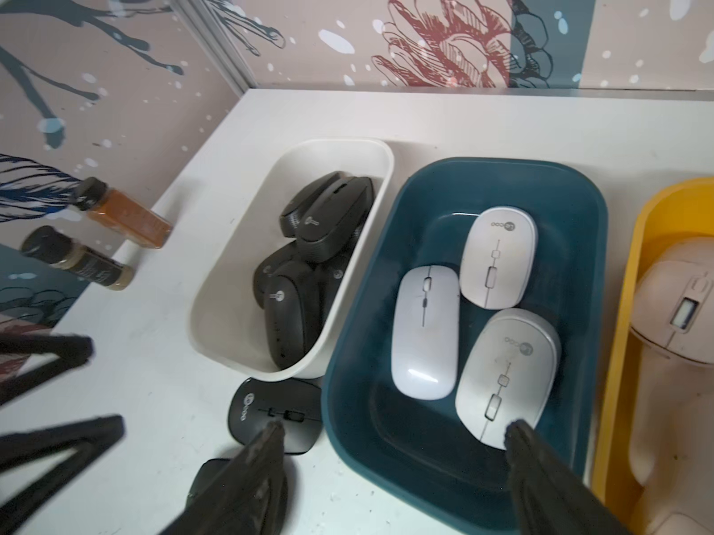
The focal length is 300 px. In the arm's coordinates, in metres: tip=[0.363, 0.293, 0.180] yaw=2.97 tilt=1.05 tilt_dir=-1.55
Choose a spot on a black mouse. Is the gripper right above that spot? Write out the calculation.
Black mouse: at (292, 290)
Going straight down, the gripper lands at: (460, 453)
Gap right in the image ≈ -0.131 m
Gap up in the image ≈ 0.115 m
Image right, in the arm's axes = (cos(yaw), sin(yaw)) = (cos(2.97), sin(2.97)) = (-0.985, 0.171)
Image up, in the arm's axes = (-sin(yaw), cos(yaw)) = (-0.171, -0.985)
Move = gap right × image right + gap up × image up = -0.131 × (-0.985, 0.171) + 0.115 × (-0.171, -0.985) = (0.109, -0.136) m
Goal = tip + move = (0.363, 0.293) + (0.109, -0.136) = (0.472, 0.157) m
Distance to move = √(0.109² + (-0.136)²) = 0.174 m
Lined up (within 0.02 m)? 0.174 ≥ 0.02, so no
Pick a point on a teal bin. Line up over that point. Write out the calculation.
Teal bin: at (402, 439)
Going straight down, the gripper lands at: (460, 453)
Gap right in the image ≈ -0.045 m
Gap up in the image ≈ 0.008 m
Image right, in the arm's axes = (cos(yaw), sin(yaw)) = (cos(2.97), sin(2.97)) = (-0.985, 0.171)
Image up, in the arm's axes = (-sin(yaw), cos(yaw)) = (-0.171, -0.985)
Move = gap right × image right + gap up × image up = -0.045 × (-0.985, 0.171) + 0.008 × (-0.171, -0.985) = (0.043, -0.016) m
Goal = tip + move = (0.363, 0.293) + (0.043, -0.016) = (0.406, 0.277) m
Distance to move = √(0.043² + (-0.016)²) = 0.046 m
Lined up before the move (within 0.02 m)? 0.046 ≥ 0.02, so no
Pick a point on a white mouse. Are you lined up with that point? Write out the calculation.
White mouse: at (429, 292)
Going straight down, the gripper lands at: (460, 453)
Gap right in the image ≈ -0.013 m
Gap up in the image ≈ 0.115 m
Image right, in the arm's axes = (cos(yaw), sin(yaw)) = (cos(2.97), sin(2.97)) = (-0.985, 0.171)
Image up, in the arm's axes = (-sin(yaw), cos(yaw)) = (-0.171, -0.985)
Move = gap right × image right + gap up × image up = -0.013 × (-0.985, 0.171) + 0.115 × (-0.171, -0.985) = (-0.007, -0.115) m
Goal = tip + move = (0.363, 0.293) + (-0.007, -0.115) = (0.356, 0.178) m
Distance to move = √((-0.007)² + (-0.115)²) = 0.115 m
Lined up (within 0.02 m)? 0.115 ≥ 0.02, so no
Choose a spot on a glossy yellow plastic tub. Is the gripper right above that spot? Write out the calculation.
Glossy yellow plastic tub: at (706, 210)
Going straight down, the gripper lands at: (460, 453)
Gap right in the image ≈ 0.190 m
Gap up in the image ≈ 0.137 m
Image right, in the arm's axes = (cos(yaw), sin(yaw)) = (cos(2.97), sin(2.97)) = (-0.985, 0.171)
Image up, in the arm's axes = (-sin(yaw), cos(yaw)) = (-0.171, -0.985)
Move = gap right × image right + gap up × image up = 0.190 × (-0.985, 0.171) + 0.137 × (-0.171, -0.985) = (-0.211, -0.102) m
Goal = tip + move = (0.363, 0.293) + (-0.211, -0.102) = (0.152, 0.191) m
Distance to move = √((-0.211)² + (-0.102)²) = 0.234 m
Lined up (within 0.02 m)? 0.234 ≥ 0.02, so no
